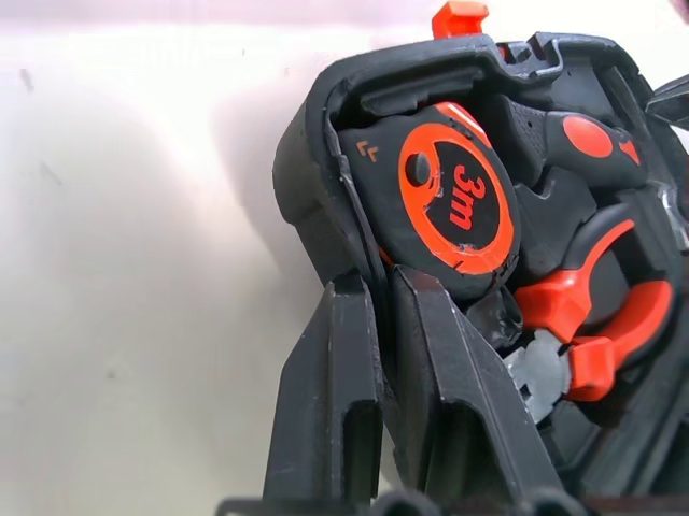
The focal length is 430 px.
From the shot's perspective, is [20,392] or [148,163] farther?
[148,163]

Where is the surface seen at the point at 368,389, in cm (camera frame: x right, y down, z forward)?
(0.4, 1.9, 6.1)

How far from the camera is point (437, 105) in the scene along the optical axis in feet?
0.41

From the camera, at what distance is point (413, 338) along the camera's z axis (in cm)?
7.2

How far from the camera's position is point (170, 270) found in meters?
0.12

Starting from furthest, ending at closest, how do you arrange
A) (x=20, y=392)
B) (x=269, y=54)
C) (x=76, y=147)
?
(x=269, y=54)
(x=76, y=147)
(x=20, y=392)

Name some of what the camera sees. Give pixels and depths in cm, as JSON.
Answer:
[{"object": "tape measure", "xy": [453, 205], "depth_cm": 11.4}]

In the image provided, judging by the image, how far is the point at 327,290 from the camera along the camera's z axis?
0.284 ft

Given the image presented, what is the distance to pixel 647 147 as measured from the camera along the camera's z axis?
0.19 metres

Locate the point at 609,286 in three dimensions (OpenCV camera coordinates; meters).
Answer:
(0.098, 0.010, 0.154)

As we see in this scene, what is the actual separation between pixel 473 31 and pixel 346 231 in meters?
0.14

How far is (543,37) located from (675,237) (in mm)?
101

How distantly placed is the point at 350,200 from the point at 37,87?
0.333ft

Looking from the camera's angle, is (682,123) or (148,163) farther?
(682,123)

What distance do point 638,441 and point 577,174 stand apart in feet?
0.31

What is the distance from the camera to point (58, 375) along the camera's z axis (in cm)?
9.9

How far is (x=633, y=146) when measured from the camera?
184 millimetres

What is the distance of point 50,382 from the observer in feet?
0.32
